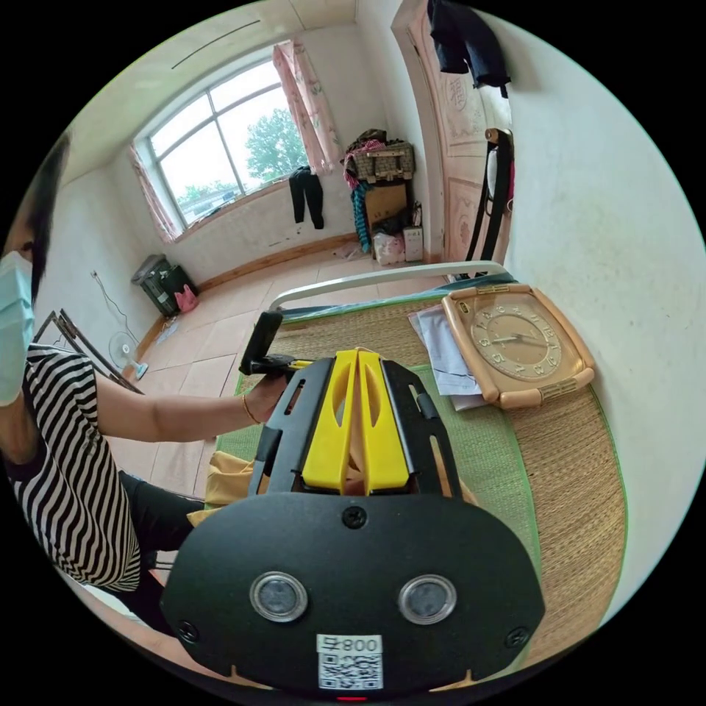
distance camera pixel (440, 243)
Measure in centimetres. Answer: It's 206.9 centimetres away.
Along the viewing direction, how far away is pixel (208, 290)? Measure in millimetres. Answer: About 3866 millimetres from the camera.
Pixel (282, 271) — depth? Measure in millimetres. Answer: Somewhere near 3248 millimetres.
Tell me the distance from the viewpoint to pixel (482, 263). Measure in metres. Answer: It's roughly 0.755 metres from the lens.
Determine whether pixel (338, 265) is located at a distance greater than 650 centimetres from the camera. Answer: No.
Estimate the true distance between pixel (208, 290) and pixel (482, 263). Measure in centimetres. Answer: My estimate is 514.9 centimetres.
